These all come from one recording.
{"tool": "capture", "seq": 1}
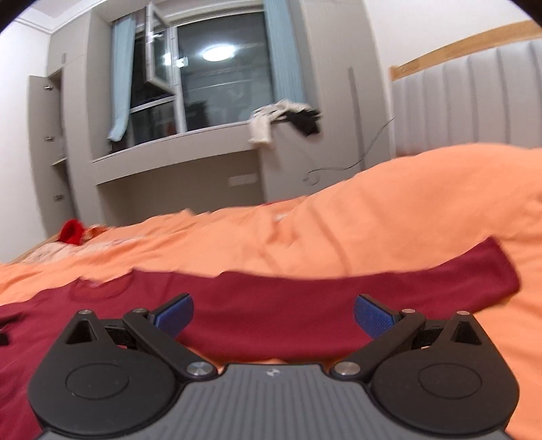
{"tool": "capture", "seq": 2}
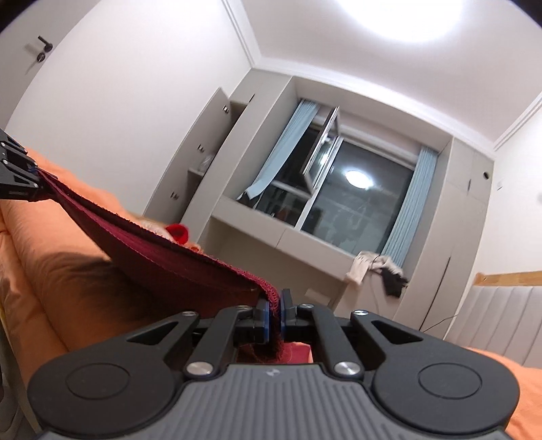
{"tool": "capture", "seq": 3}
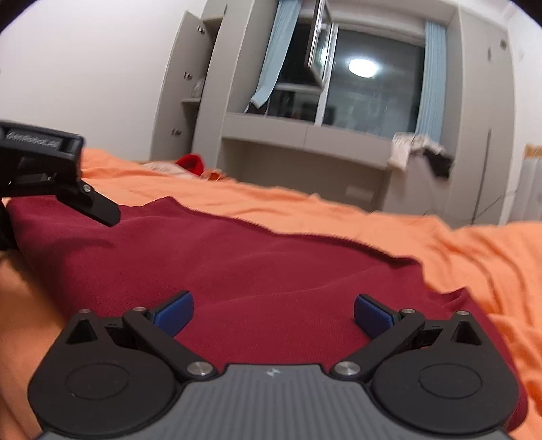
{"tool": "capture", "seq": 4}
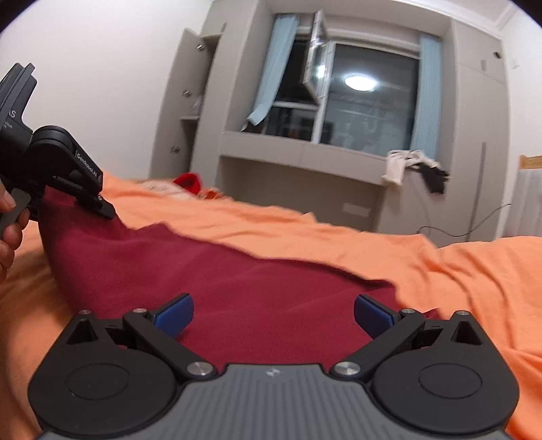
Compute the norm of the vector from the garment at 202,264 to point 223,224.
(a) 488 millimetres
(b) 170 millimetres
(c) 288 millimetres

c

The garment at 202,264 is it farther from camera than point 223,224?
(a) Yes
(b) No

b

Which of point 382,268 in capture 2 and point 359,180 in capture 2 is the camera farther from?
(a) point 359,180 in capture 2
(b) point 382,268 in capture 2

a

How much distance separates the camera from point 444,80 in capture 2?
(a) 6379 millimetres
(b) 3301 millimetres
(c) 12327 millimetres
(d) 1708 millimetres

d

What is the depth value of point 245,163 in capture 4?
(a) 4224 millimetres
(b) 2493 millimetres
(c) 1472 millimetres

b

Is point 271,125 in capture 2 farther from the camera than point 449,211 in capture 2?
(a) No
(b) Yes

b

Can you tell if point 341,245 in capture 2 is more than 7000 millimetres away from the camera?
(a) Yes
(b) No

b

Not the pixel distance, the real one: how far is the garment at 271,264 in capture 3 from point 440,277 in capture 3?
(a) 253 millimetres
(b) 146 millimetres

a

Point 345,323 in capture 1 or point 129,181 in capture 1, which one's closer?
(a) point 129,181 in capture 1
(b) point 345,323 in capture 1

b

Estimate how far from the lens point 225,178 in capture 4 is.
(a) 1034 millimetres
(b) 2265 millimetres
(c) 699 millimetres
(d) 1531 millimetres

b

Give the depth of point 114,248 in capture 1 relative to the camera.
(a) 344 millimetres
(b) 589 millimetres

b

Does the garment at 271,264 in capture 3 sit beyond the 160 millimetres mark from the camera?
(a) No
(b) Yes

b

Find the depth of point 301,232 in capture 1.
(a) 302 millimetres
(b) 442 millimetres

b

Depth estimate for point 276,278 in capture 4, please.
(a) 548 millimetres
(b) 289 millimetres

b

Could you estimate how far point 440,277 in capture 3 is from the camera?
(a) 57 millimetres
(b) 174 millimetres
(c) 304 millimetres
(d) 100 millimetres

c

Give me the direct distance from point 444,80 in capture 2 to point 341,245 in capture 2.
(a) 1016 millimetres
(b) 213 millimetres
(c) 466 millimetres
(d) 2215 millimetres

d

